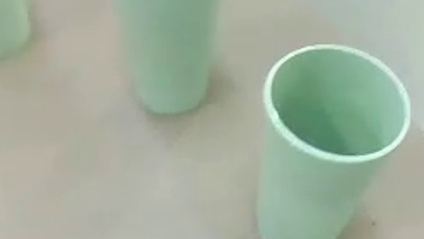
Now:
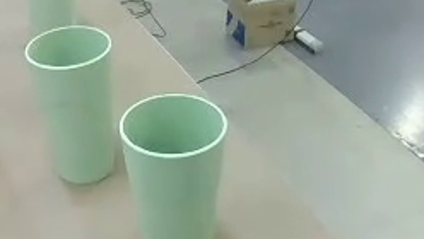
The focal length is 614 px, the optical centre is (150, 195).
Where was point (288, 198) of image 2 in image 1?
[417, 147]
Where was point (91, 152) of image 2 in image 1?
[183, 80]
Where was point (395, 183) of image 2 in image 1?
out of view
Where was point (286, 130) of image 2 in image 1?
out of view
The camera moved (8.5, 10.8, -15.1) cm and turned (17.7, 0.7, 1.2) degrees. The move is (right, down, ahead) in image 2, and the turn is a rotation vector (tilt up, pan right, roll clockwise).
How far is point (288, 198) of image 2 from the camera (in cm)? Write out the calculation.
In image 1: (417, 147)
Lens distortion: too large to triangulate
Depth ≈ 66.4 cm
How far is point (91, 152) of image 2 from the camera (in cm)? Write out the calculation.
In image 1: (183, 80)
Lens distortion: small
With the camera's turn undone = (183, 80) rotated by (-17.7, -0.7, -1.2) degrees = (175, 271)
Disparity in y = 271 − 152 = 119 px
Pixels from centre = 271 − 195 = 76 px
Depth = (focal length × move down − pixels from centre × move ahead) ÷ disparity = (614 × 10.8 − 76 × (-15.1)) ÷ 119 = (6631.2 − (-1147.6)) ÷ 119 = 7778.8 ÷ 119 = 65.4 cm
